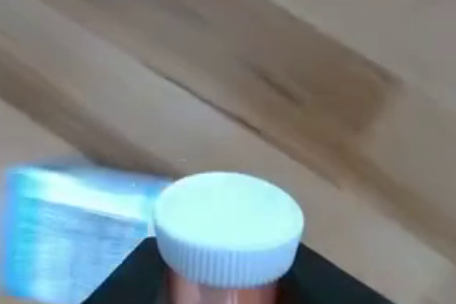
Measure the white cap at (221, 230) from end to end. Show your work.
Physical span ≈ 2.4 cm
Opposite edges: (156, 230), (302, 230)
Span in pixels = 302 − 156 = 146 px
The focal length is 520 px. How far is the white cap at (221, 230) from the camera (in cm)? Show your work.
Distance = focal length × physical span ÷ span in pixels = 520 × 2.4 ÷ 146 = 8.5 cm
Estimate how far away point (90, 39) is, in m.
0.206
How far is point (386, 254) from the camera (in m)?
0.189
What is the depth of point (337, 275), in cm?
8.5
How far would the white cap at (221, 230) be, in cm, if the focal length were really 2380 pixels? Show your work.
Distance = focal length × physical span ÷ span in pixels = 2380 × 2.4 ÷ 146 = 39.1 cm
